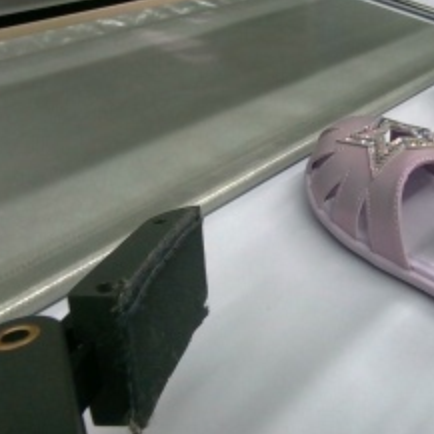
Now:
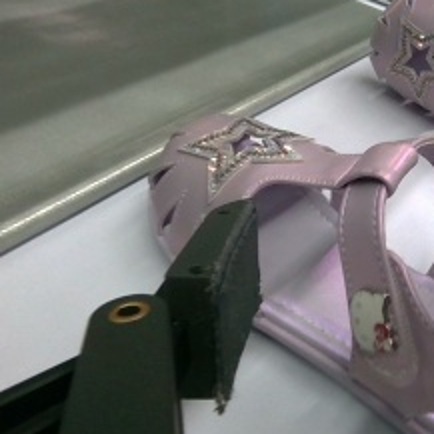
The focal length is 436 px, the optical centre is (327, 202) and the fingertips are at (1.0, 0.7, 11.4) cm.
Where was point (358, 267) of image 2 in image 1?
out of view
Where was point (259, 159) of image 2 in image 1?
[410, 146]
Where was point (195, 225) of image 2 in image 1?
[359, 197]
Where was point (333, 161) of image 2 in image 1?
out of view
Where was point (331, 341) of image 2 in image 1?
out of view
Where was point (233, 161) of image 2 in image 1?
[389, 147]
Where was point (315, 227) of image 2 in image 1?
out of view
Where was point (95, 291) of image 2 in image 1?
[270, 250]
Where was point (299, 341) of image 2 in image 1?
out of view
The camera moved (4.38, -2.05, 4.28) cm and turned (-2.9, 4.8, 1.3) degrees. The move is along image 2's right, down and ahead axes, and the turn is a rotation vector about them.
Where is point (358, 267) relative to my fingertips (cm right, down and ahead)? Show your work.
In image 1: out of view, so can't triangulate
Estimated depth ≈ 9.5 cm
Right of the camera = (x - centre x) * depth / focal length = (358 - 327) * 9.5 / 436 = 0.7 cm
Down from the camera = (y - centre y) * depth / focal length = (267 - 202) * 9.5 / 436 = 1.4 cm
Offset = (right, down, depth) - fingertips = (0.7, 1.4, 9.5) - (1.0, 0.7, 11.4) = (-0.3, 0.7, -1.9) cm
Between the fingers? yes
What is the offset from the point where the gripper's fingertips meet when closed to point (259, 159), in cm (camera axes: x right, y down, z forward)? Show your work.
In image 1: (410, 146)
Lens distortion: small
With the camera's turn undone = (410, 146) rotated by (2.9, -4.8, -1.3) degrees = (372, 123)
Shift in x = 372 - 259 = 113 px
Pixels from centre = 372 - 327 = 45 px
Depth = (focal length * move right - pixels from centre * move ahead) / shift = (436 * 4.38 - 45 * 4.28) / 113 = (1909.68 - 192.6) / 113 = 1717.08 / 113 = 15.2 cm
Right of the camera = (x - centre x) * depth / focal length = (259 - 327) * 15.2 / 436 = -2.4 cm
Down from the camera = (y - centre y) * depth / focal length = (159 - 202) * 15.2 / 436 = -1.5 cm
Offset = (right, down, depth) - fingertips = (-2.4, -1.5, 15.2) - (1.0, 0.7, 11.4) = (-3.4, -2.2, 3.8) cm
Between the fingers? no
